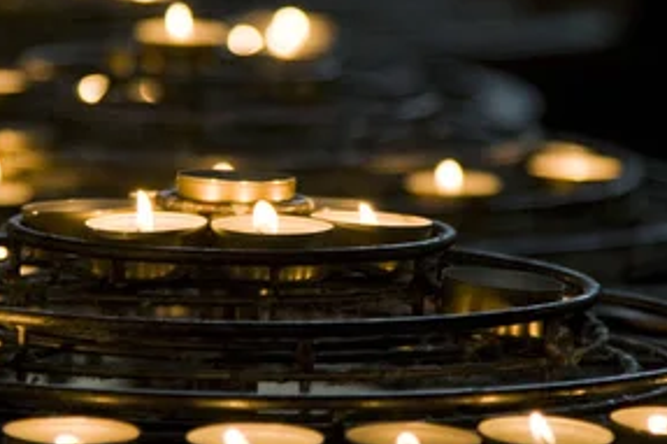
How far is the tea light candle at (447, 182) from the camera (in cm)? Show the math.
Opposite edges: (406, 177), (503, 183)
Real size ≈ 16.5 cm
Size in pixels = √((503 − 406)² + (183 − 177)²) = 97 px
Focal length ≈ 4580 px
Distance from the camera = focal length × real size / size in pixels = 4580 × 16.5 / 97 = 779.1 cm
